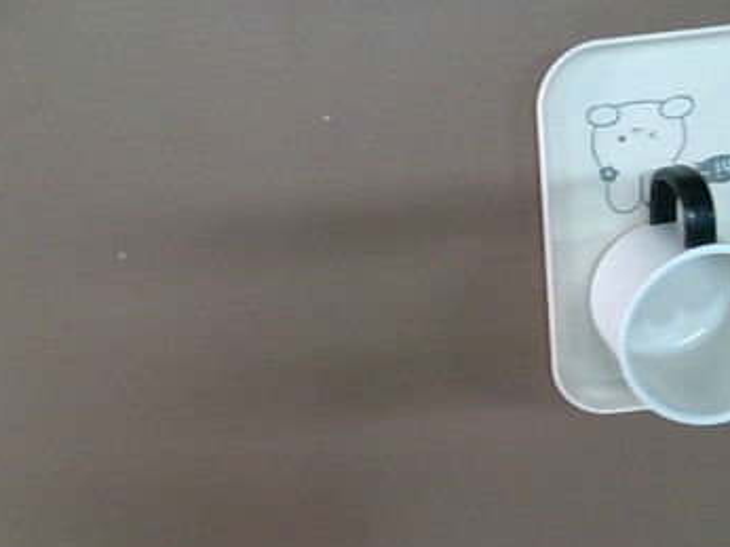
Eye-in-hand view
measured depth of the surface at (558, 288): 48.3 centimeters
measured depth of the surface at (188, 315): 49.0 centimeters
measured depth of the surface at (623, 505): 52.0 centimeters
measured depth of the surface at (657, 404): 41.7 centimeters
